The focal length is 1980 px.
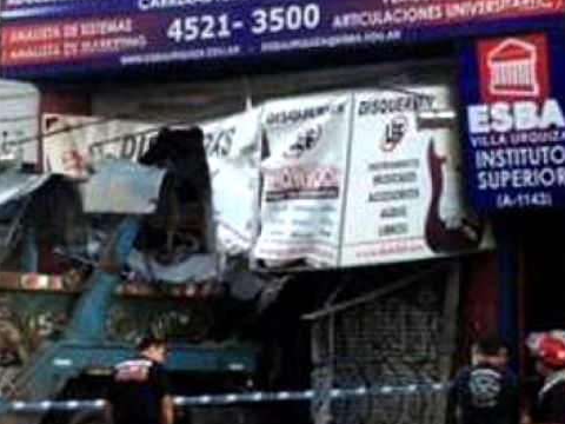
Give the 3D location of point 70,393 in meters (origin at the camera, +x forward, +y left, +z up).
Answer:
(20.20, 2.17, -1.86)

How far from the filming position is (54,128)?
2391cm

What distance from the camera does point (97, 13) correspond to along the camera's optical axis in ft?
78.9

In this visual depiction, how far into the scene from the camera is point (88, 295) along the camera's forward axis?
67.4 ft

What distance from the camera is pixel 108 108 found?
82.7 ft

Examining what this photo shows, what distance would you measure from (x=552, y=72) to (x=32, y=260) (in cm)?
611

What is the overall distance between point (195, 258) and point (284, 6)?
3.06 m

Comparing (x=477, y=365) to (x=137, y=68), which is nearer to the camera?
(x=477, y=365)

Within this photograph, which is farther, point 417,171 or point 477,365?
point 417,171

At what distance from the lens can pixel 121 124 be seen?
2339cm

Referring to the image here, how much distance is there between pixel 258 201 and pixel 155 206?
1127 millimetres

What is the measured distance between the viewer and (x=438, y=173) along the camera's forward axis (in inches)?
818

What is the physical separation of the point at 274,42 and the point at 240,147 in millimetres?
1446

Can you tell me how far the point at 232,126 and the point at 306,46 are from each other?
1258mm

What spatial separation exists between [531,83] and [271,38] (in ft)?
11.6

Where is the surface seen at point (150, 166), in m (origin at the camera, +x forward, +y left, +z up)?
(21.85, 1.46, 0.50)

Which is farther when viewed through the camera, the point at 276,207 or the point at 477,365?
the point at 276,207

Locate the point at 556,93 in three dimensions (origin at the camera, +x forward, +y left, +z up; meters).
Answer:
(20.06, -2.74, 1.19)

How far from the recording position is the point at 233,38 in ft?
75.0

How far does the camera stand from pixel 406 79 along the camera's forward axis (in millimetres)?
22230

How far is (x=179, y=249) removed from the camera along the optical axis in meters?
22.0
